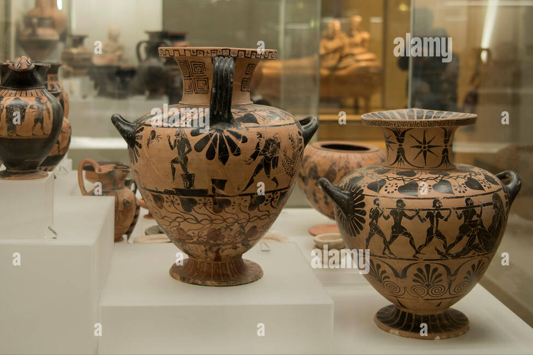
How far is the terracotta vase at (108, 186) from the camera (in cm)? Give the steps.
Edge pixels: (100, 164), (117, 242)
Physical size: about 32.8 cm
Size in the image = sqrt((117 - 100)^2 + (242 - 164)^2) = 80 px
Focal length: about 650 px
Depth = focal length * physical size / size in the image = 650 * 32.8 / 80 = 266.5 cm
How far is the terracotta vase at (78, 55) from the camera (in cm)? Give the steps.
Edge pixels: (76, 34), (76, 76)
Physical size: about 25.6 cm
Size in the image = 76 - 34 = 42 px
Depth = focal length * physical size / size in the image = 650 * 25.6 / 42 = 396.2 cm
